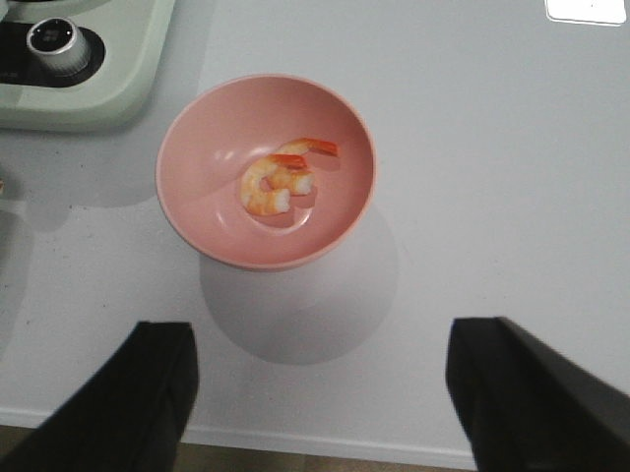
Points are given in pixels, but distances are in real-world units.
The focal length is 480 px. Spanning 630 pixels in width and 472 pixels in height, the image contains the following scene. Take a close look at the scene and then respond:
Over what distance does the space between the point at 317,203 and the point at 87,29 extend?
194 mm

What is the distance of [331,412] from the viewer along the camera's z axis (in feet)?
0.97

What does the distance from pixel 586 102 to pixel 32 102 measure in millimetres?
397

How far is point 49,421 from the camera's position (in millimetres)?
78

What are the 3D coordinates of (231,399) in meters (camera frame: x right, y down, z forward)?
(-0.049, 0.107, 0.299)

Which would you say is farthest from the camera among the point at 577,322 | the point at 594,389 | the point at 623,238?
the point at 623,238

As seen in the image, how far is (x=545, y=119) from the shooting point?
374 millimetres

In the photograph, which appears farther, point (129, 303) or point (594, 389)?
point (129, 303)

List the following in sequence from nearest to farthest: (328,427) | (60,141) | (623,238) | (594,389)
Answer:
(594,389)
(328,427)
(623,238)
(60,141)

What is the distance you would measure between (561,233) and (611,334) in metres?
0.07

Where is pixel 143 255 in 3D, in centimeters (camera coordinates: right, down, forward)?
(-11.6, 2.1, 33.5)

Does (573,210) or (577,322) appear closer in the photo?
(577,322)

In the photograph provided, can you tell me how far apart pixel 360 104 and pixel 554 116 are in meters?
0.15

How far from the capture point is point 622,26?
0.41m

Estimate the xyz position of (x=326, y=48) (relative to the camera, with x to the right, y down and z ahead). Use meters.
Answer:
(0.012, -0.146, 0.402)

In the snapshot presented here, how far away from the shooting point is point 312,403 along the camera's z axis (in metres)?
0.30

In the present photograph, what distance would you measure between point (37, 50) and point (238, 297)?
0.20 m

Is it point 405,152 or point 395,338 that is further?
point 405,152

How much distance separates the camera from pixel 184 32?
1.341ft

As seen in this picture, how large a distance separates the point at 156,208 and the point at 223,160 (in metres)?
0.06

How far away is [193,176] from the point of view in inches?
12.62

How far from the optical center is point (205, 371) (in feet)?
1.00

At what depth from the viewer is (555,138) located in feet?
1.21
